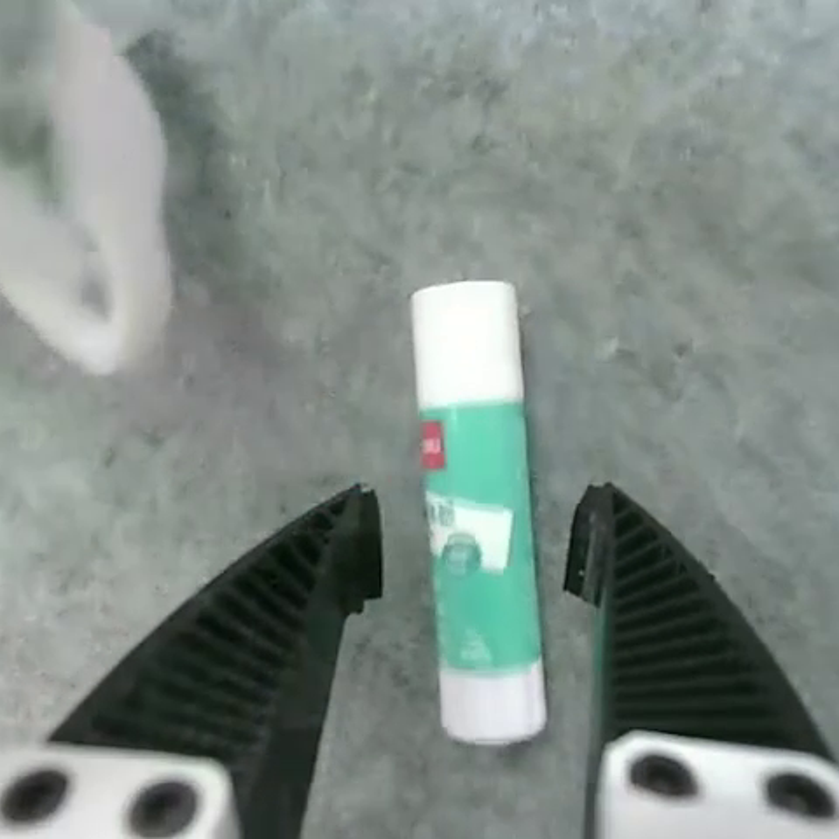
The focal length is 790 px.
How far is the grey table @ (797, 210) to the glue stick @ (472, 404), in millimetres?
Close to 70mm.
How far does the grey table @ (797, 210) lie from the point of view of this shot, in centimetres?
14.8cm.
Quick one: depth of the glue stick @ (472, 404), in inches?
5.7in.
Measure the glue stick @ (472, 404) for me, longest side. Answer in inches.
I make the glue stick @ (472, 404) about 3.3in.
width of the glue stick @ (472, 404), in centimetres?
It's about 2.0cm across.
